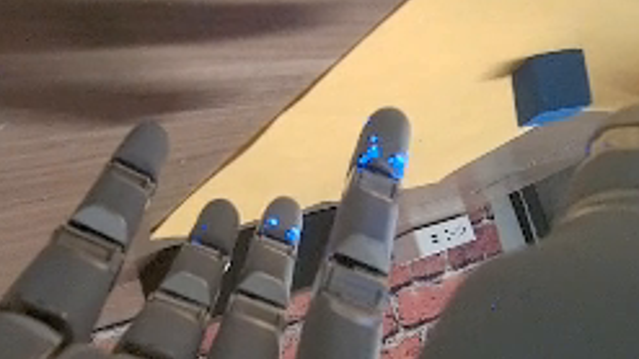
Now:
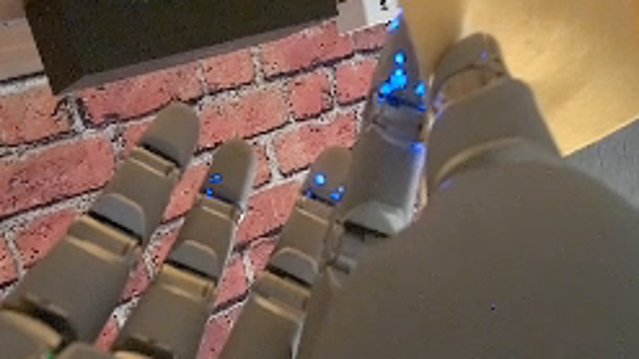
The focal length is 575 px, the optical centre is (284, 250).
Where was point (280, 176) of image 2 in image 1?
out of view
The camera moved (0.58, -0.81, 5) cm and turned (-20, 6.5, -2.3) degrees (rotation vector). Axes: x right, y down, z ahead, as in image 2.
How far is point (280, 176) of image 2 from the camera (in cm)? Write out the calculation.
Same point in image 1: out of view, so can't triangulate
Estimated depth ~ 88.8 cm
